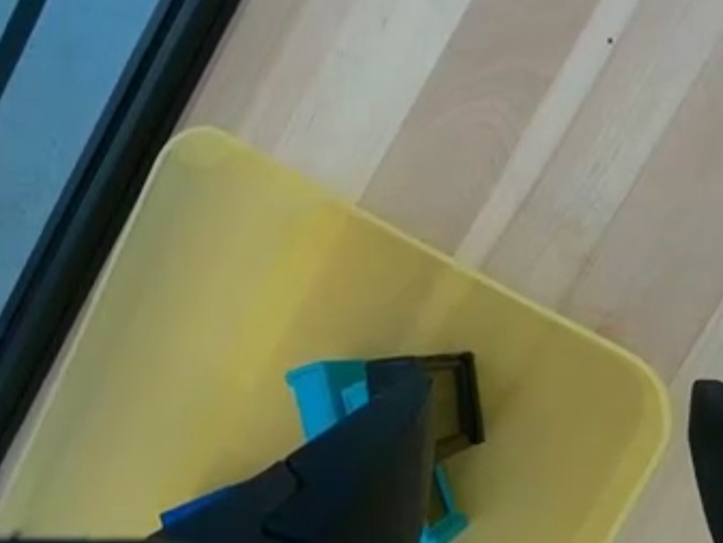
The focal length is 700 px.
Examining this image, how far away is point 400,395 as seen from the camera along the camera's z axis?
0.098 m

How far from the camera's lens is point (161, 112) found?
0.328 m

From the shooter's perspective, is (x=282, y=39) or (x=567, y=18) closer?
(x=567, y=18)

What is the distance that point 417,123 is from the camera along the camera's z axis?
0.281 meters

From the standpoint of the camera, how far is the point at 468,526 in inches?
10.16

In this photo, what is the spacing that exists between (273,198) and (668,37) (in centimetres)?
17.2

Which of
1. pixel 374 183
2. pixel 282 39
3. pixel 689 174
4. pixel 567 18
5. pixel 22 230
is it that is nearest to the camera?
pixel 689 174

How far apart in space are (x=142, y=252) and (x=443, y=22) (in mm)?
144

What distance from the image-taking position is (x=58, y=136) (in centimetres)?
158.6

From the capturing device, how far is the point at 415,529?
92 mm

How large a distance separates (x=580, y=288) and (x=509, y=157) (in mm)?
58

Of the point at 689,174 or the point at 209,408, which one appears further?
the point at 209,408

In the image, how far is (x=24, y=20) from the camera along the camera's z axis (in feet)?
5.428

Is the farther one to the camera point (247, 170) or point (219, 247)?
point (219, 247)

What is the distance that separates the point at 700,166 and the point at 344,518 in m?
0.213

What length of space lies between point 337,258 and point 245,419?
0.261 feet

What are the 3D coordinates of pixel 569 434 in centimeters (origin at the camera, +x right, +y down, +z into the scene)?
(7.6, 6.0, 24.3)

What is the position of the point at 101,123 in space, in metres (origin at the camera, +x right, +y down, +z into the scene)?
(-0.111, -0.065, 0.332)

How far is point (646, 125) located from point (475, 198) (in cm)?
7.0

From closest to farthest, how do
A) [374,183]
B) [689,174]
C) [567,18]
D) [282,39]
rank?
1. [689,174]
2. [567,18]
3. [374,183]
4. [282,39]

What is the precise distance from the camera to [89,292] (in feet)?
1.144

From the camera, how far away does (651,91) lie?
240mm

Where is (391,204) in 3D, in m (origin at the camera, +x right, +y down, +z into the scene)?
(0.013, -0.027, 0.284)
